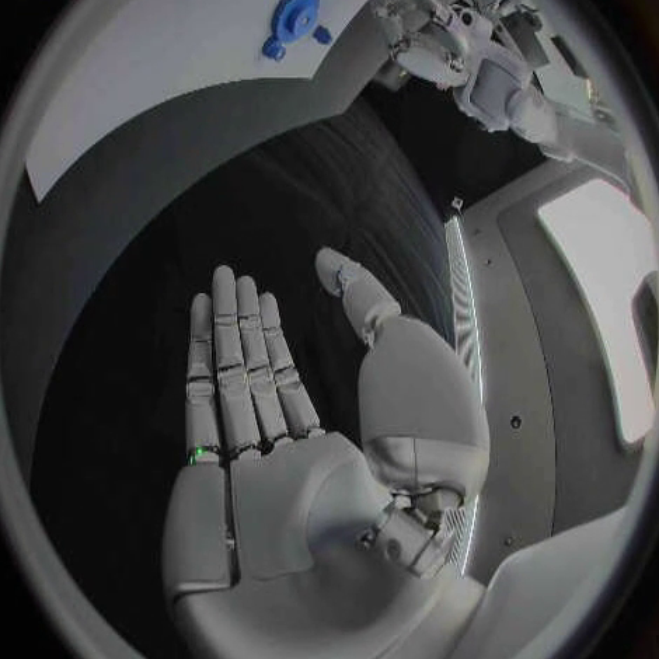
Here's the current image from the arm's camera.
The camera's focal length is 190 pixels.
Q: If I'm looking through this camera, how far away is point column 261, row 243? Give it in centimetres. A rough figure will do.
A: 58 cm
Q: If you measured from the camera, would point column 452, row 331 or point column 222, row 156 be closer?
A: point column 222, row 156
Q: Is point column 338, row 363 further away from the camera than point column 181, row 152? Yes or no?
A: yes
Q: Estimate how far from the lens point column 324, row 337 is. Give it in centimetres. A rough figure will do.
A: 64 cm
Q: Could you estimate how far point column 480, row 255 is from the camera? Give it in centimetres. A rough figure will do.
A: 217 cm
